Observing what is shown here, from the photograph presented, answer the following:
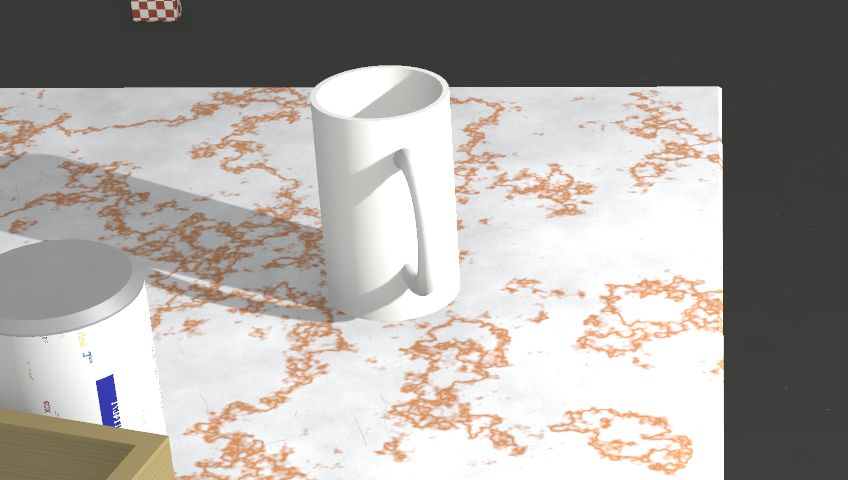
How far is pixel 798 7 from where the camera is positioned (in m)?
2.966

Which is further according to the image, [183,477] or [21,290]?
[183,477]

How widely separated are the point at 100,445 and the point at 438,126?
0.258 m

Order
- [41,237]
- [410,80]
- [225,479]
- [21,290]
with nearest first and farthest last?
[21,290] → [225,479] → [410,80] → [41,237]

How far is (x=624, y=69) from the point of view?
110.03 inches

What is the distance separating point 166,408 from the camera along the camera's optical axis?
89.5cm

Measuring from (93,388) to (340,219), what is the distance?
0.674 feet

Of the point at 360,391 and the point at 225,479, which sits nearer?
the point at 225,479

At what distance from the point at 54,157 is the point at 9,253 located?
35.3 cm

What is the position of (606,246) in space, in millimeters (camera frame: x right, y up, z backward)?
(93, -3, -1008)

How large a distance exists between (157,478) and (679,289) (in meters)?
0.329

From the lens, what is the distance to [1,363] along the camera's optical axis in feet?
2.483

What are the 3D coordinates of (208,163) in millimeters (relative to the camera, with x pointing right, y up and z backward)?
(-123, 44, -1125)

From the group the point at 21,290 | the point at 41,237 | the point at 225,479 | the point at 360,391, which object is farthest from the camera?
the point at 41,237

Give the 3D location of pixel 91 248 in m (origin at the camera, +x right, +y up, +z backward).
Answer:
(-0.135, -0.003, -0.799)

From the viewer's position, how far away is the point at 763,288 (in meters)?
2.217

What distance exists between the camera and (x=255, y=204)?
1.075m

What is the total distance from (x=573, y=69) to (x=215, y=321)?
1890 mm

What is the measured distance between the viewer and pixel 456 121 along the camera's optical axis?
115.7 centimetres

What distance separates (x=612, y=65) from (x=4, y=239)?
184.0cm

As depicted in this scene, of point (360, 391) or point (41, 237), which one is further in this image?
point (41, 237)

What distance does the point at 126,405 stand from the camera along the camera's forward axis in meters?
0.777

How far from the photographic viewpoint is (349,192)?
3.037 ft
